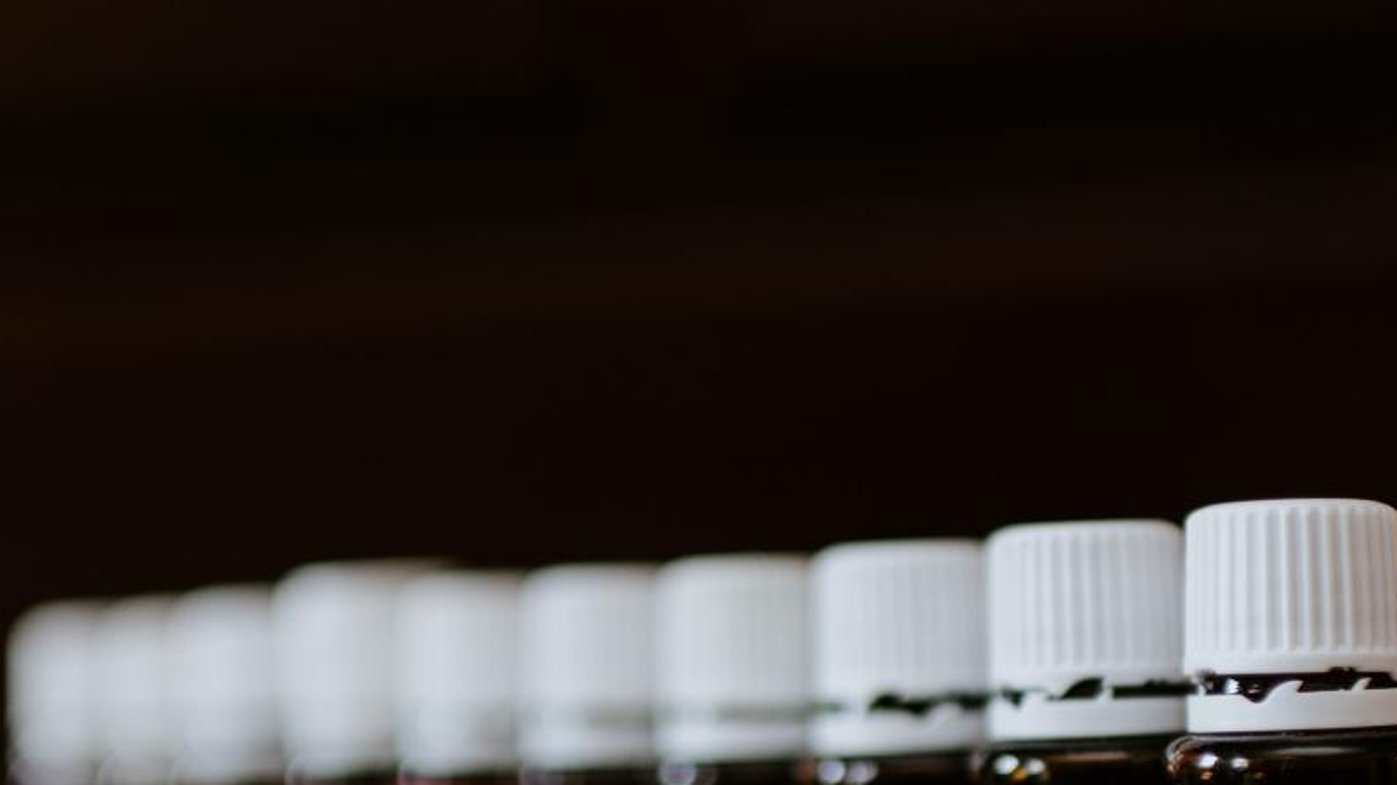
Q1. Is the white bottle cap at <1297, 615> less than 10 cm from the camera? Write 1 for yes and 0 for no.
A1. 0

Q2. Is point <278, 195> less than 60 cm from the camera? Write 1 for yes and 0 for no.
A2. 1

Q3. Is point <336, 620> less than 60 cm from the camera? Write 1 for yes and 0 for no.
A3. 1

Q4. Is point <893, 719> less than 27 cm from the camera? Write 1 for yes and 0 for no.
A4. 0

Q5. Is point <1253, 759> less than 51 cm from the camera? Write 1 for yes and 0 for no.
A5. 1

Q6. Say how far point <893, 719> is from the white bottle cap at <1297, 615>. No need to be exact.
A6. 6 cm

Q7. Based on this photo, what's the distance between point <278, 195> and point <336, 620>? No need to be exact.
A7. 7 cm

